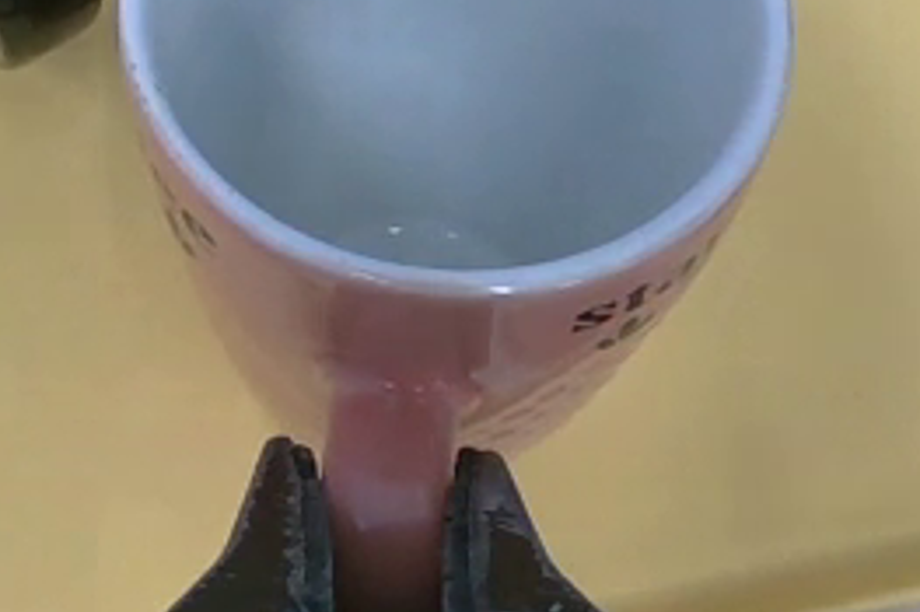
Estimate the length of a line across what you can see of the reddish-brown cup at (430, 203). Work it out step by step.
True span ~ 6.3 cm
Edges: (121, 5), (642, 339)
Span in the image = sqrt((642 - 121)**2 + (339 - 5)**2) = 619 px
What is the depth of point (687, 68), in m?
0.152
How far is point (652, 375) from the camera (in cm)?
23.0
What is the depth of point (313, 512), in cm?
12.2
